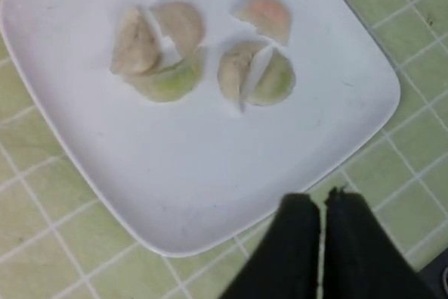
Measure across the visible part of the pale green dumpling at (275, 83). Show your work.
Physical span: about 4.1 cm
Endpoints: (263, 105), (288, 60)
Span in the image = sqrt((288 - 263)^2 + (105 - 60)^2) = 51 px
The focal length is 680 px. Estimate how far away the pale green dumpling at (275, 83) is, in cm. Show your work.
Distance = focal length * physical span / span in the image = 680 * 4.1 / 51 = 54.7 cm
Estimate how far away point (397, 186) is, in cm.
52.1
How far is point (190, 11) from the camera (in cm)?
52.0
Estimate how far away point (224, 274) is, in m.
0.463
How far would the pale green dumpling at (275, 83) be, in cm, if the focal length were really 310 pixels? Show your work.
Distance = focal length * physical span / span in the image = 310 * 4.1 / 51 = 24.9 cm
